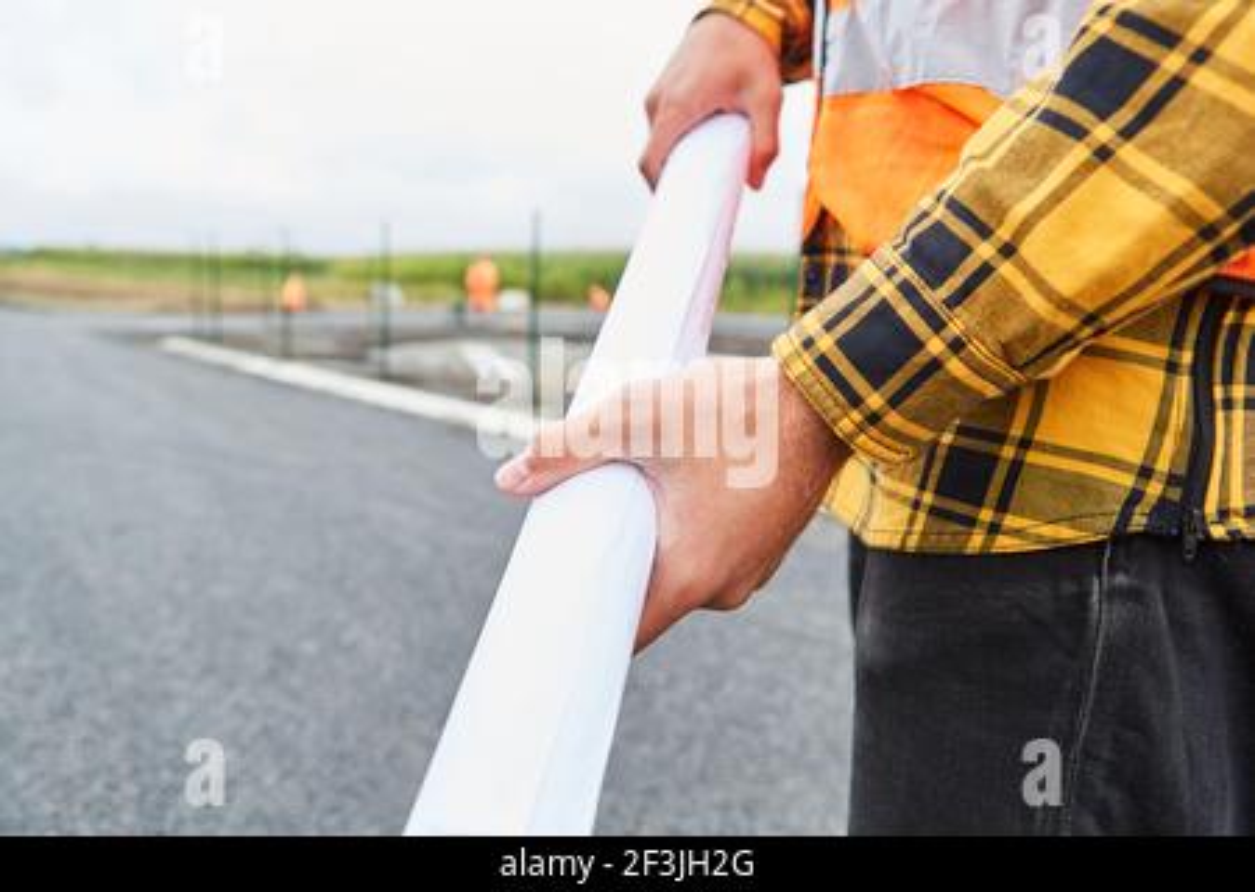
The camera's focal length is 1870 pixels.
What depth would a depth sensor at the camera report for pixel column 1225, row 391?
104.1 cm
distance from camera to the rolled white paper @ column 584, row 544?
92.2 cm
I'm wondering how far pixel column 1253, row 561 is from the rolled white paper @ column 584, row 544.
39.7 cm
